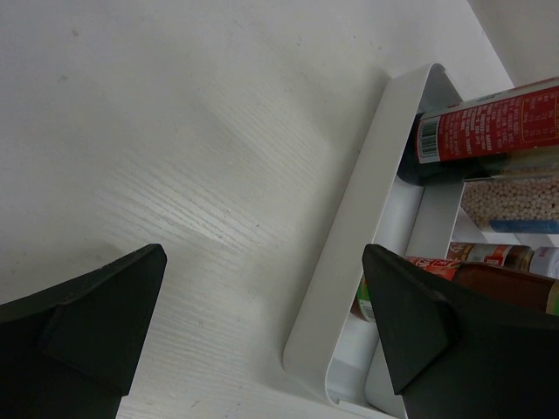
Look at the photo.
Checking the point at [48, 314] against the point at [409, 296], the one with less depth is the point at [48, 314].
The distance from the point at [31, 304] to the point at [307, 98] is 214 mm.
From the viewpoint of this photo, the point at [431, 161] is 268 mm away.
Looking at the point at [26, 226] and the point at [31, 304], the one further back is the point at [26, 226].
